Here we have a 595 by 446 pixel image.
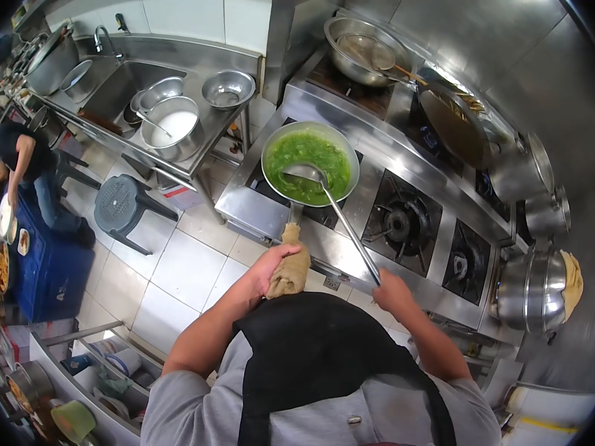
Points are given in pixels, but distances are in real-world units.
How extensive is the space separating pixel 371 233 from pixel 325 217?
165 millimetres

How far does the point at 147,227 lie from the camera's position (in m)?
1.29

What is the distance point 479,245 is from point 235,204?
1068mm

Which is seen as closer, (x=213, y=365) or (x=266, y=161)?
(x=213, y=365)

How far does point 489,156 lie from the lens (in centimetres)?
69.5

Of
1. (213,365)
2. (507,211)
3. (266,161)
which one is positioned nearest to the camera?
(213,365)

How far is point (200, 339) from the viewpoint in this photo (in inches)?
13.28

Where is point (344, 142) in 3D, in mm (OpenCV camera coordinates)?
(149, -257, 689)

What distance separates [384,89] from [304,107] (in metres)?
0.34

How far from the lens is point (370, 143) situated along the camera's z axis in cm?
81.5

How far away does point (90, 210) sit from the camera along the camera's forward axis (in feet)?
4.20

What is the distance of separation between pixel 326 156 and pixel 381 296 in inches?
18.05

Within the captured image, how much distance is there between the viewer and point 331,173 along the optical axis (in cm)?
69.3

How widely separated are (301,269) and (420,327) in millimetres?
291

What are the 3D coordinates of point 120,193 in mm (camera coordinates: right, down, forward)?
(-922, -154, 926)

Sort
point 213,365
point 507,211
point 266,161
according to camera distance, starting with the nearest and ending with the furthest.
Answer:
1. point 213,365
2. point 266,161
3. point 507,211

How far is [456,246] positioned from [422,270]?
0.29 metres

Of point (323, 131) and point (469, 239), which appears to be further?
point (469, 239)

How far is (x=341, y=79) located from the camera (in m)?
0.71

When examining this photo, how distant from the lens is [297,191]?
701mm

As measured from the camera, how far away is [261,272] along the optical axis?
1.463 ft

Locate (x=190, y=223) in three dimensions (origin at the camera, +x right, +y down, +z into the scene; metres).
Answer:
(-0.724, 0.006, 1.442)
